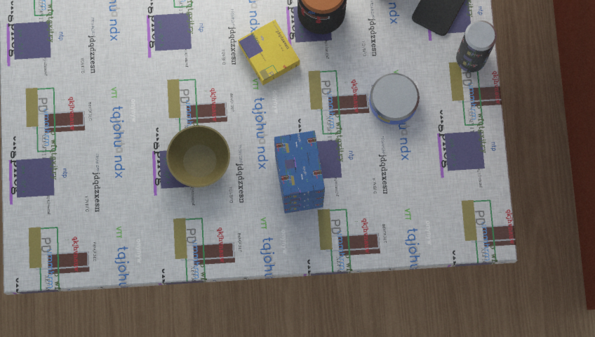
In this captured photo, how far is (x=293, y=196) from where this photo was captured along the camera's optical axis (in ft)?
7.074

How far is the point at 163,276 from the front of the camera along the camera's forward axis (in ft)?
7.423

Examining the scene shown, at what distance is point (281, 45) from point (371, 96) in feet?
0.593

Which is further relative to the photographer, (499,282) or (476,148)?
(499,282)

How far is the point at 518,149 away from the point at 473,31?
992 millimetres

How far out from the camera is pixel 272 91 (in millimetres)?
2332

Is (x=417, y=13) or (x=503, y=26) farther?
(x=503, y=26)

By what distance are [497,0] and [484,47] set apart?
106.7 cm

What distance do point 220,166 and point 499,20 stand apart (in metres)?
1.181

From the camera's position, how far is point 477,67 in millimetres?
2306

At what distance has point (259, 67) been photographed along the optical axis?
7.584 feet

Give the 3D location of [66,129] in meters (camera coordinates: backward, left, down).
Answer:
(-2.317, 0.400, -0.067)

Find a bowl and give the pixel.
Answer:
(198, 156)

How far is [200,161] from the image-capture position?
2.301 metres

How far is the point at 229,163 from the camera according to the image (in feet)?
7.561

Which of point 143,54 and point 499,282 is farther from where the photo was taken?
point 499,282

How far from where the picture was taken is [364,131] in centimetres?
231.7

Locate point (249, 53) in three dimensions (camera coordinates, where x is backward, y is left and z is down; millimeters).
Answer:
(-2317, 83, -199)
